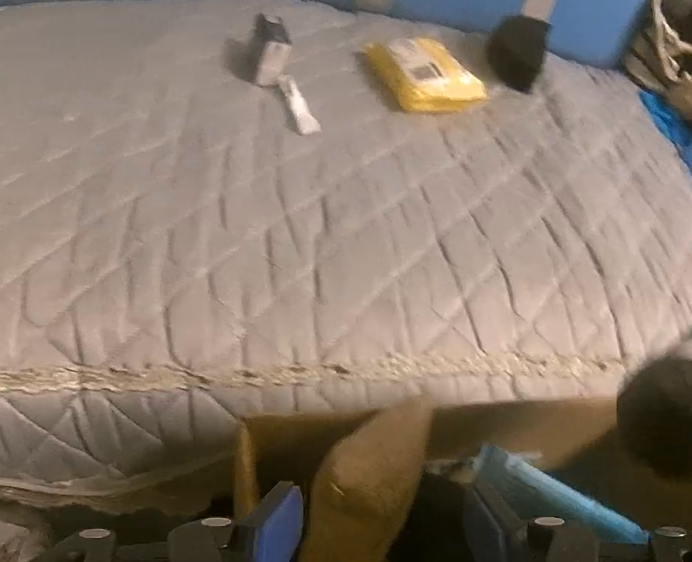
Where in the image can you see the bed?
[166,207]

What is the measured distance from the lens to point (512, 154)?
50.6 cm

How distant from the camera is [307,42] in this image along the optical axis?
1.950 ft

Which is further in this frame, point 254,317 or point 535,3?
point 535,3

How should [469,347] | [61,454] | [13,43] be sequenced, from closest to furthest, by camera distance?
[61,454], [469,347], [13,43]

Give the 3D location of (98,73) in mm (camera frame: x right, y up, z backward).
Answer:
(-238, 207, -473)

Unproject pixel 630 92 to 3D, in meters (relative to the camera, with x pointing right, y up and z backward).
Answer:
(0.408, 0.295, -0.714)

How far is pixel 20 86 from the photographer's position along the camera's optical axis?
0.45 meters

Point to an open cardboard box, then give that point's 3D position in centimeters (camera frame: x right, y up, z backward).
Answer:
[547,420], at (11.8, -7.9, -30.2)

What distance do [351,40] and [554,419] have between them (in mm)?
499

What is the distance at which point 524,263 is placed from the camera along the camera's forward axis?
39.9cm

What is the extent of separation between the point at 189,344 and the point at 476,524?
0.22 metres

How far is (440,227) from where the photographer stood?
0.41 meters

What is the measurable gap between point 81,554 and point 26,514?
428 mm

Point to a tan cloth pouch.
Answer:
(368, 491)

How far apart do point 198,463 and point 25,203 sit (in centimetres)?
21.9

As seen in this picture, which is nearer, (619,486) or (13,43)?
(619,486)

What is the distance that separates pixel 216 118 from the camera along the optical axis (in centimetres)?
44.9

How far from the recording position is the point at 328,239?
37.3 centimetres

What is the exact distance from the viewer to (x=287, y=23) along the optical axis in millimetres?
614
